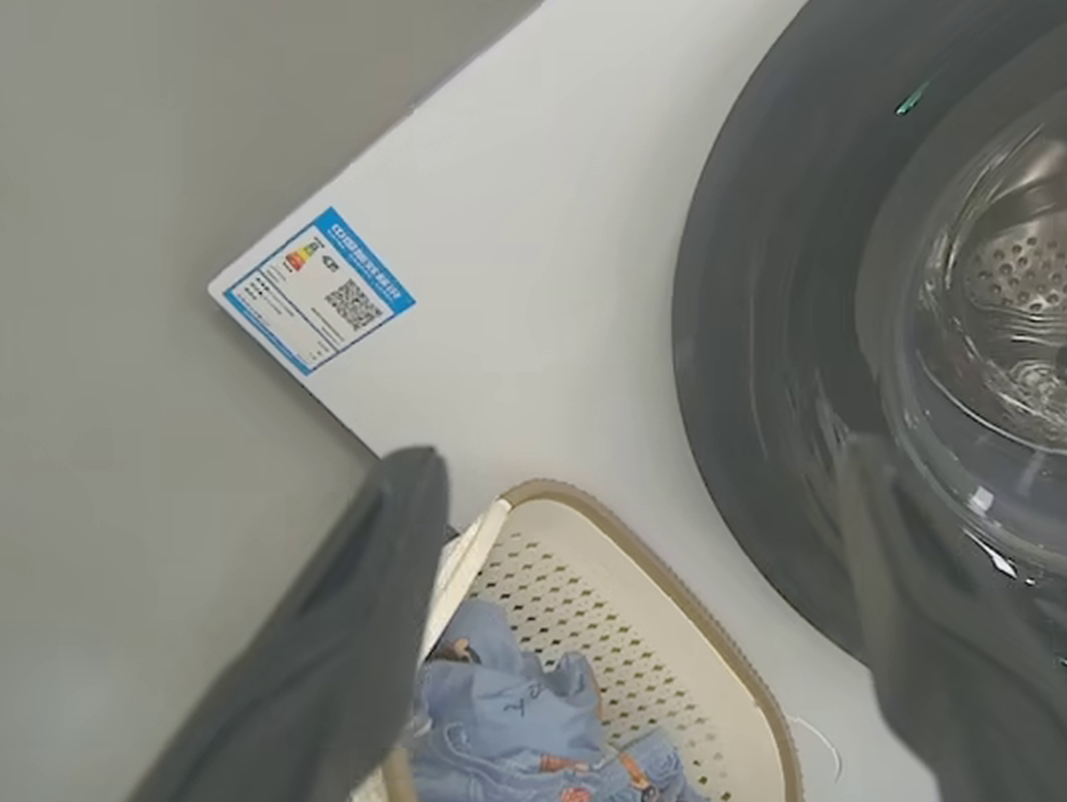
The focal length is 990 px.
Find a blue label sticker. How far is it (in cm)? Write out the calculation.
Position in the image: (318, 293)
Opposite edges: (281, 249), (354, 342)
Apparent size = √((354 − 281)² + (342 − 249)²) = 118 px
Actual size ≈ 6.2 cm
Depth = focal length × actual size ÷ apparent size = 990 × 6.2 ÷ 118 = 52.0 cm
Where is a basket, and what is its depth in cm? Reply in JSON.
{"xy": [550, 559], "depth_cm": 58.1}
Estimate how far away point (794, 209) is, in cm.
41.1
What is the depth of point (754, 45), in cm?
40.3
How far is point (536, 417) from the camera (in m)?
0.545
